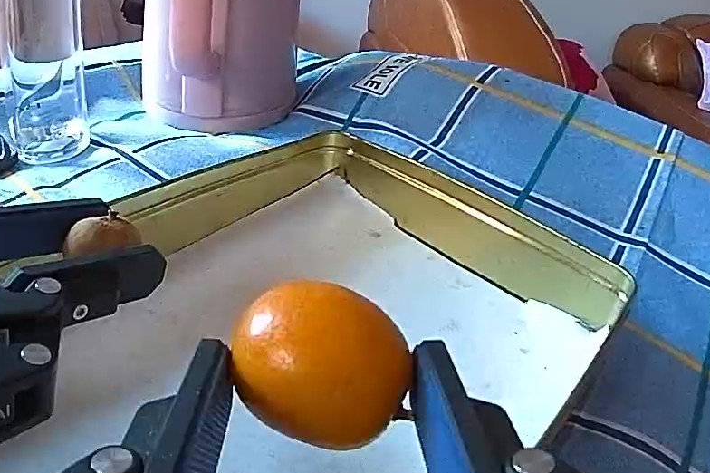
To grasp the orange located at (318, 358), the gripper must open about 1.5 in.
The 3D distance between the gold tin tray located at (499, 244) and the small fruit located at (91, 236) comes to 7.7 in.
